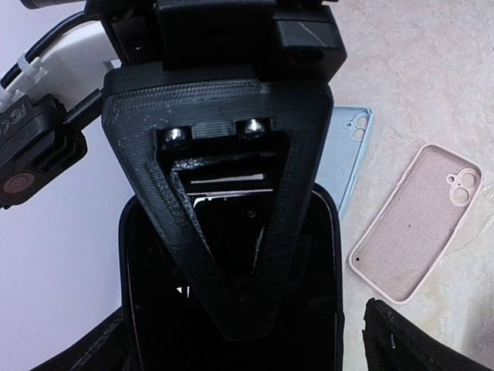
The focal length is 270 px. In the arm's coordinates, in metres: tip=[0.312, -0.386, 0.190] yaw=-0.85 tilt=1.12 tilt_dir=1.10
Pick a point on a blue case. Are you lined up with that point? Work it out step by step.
Blue case: at (347, 141)
Going straight down, the gripper lands at: (251, 321)
Error right in the picture ≈ 0.015 m
Error up in the picture ≈ 0.193 m
Picture right, in the arm's axes = (cos(yaw), sin(yaw)) = (cos(-0.85), sin(-0.85)) = (0.660, -0.751)
Picture up, in the arm's axes = (-sin(yaw), cos(yaw)) = (0.751, 0.660)
Move = error right * picture right + error up * picture up = 0.015 * (0.660, -0.751) + 0.193 * (0.751, 0.660) = (0.155, 0.116) m
Target = tip + move = (0.312, -0.386) + (0.155, 0.116) = (0.467, -0.270) m
Length of the move = sqrt(0.155^2 + 0.116^2) = 0.194 m
Lined up (within 0.02 m)? 0.194 >= 0.02, so no
